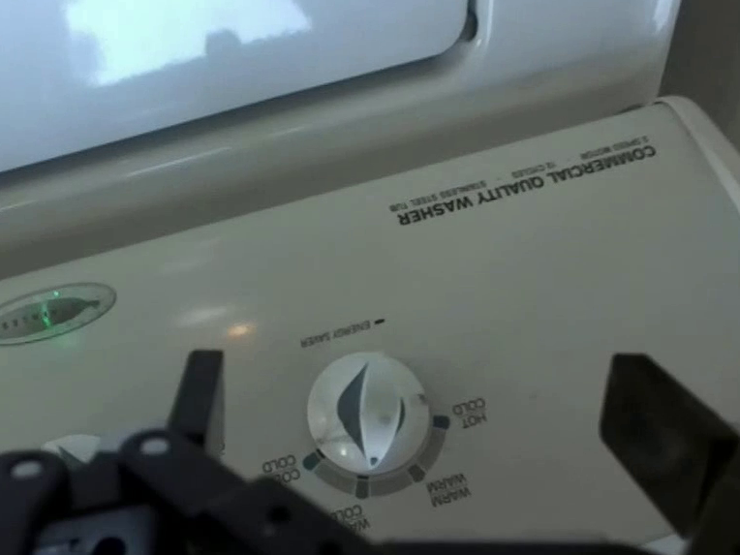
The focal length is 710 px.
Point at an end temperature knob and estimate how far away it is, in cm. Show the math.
Position in the image: (370, 413)
Endpoints: (308, 428), (426, 399)
Apparent size = √((426 − 308)² + (428 − 399)²) = 122 px
True size ≈ 3.9 cm
Distance = focal length × true size / apparent size = 710 × 3.9 / 122 = 22.7 cm
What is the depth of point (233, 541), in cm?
8.8
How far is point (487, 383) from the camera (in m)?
0.24
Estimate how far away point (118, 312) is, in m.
0.25
